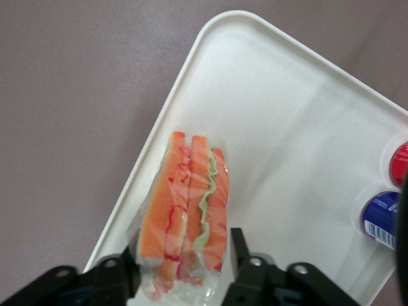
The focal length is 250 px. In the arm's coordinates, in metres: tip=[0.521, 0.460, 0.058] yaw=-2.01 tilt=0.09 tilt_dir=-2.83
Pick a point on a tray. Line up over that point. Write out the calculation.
Tray: at (299, 127)
Going straight down, the gripper lands at: (191, 237)
Offset right in the picture ≈ 0.095 m
Offset up in the picture ≈ 0.062 m
Picture right, in the arm's axes = (cos(yaw), sin(yaw)) = (cos(-2.01), sin(-2.01)) = (-0.425, -0.905)
Picture up, in the arm's axes = (-sin(yaw), cos(yaw)) = (0.905, -0.425)
Move = offset right · picture right + offset up · picture up = 0.095 · (-0.425, -0.905) + 0.062 · (0.905, -0.425) = (0.016, -0.112) m
New position = tip + move = (0.521, 0.460) + (0.016, -0.112) = (0.537, 0.348) m
Distance to move = √(0.016² + (-0.112)²) = 0.113 m
Lined up before moving (within 0.02 m)? 0.113 ≥ 0.02, so no
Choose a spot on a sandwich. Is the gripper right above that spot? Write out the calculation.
Sandwich: at (189, 211)
Going straight down, the gripper lands at: (191, 237)
Offset right in the picture ≈ -0.001 m
Offset up in the picture ≈ 0.025 m
Picture right, in the arm's axes = (cos(yaw), sin(yaw)) = (cos(-2.01), sin(-2.01)) = (-0.425, -0.905)
Picture up, in the arm's axes = (-sin(yaw), cos(yaw)) = (0.905, -0.425)
Move = offset right · picture right + offset up · picture up = -0.001 · (-0.425, -0.905) + 0.025 · (0.905, -0.425) = (0.023, -0.010) m
New position = tip + move = (0.521, 0.460) + (0.023, -0.010) = (0.544, 0.450) m
Distance to move = √(0.023² + (-0.010)²) = 0.025 m
Lined up (within 0.02 m)? 0.025 ≥ 0.02, so no
